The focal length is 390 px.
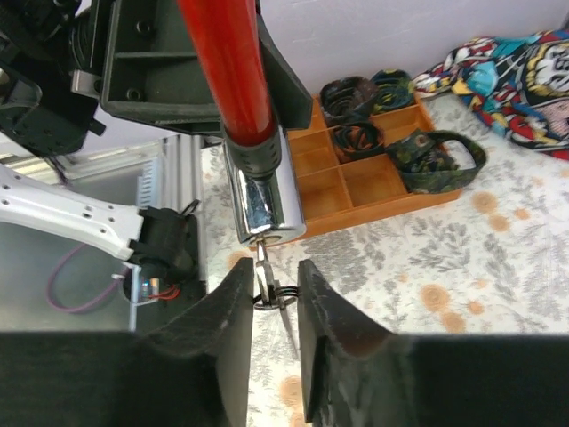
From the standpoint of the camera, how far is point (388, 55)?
27.83 inches

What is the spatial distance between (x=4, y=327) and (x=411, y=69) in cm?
86.5

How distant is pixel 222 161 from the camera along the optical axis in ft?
2.435

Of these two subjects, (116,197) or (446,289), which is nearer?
(446,289)

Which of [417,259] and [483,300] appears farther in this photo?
[417,259]

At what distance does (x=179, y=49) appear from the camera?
0.520ft

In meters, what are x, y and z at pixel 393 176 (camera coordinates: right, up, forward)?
(0.174, 0.059, 0.619)

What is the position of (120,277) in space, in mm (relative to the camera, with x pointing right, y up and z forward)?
(-278, -108, 644)

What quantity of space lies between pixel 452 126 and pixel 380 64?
175 mm

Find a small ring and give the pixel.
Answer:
(272, 298)

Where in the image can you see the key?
(261,261)

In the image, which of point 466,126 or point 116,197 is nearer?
point 466,126

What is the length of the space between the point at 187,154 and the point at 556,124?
2.104 ft

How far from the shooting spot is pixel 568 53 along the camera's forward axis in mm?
616

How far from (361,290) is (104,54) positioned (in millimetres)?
483

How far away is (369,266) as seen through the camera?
0.590 metres

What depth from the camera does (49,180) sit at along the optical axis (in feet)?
2.603

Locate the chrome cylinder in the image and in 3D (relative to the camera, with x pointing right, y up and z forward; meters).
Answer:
[265, 200], at (-0.006, 0.004, 0.127)

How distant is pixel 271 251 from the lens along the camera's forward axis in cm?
62.9

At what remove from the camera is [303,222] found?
13.1cm
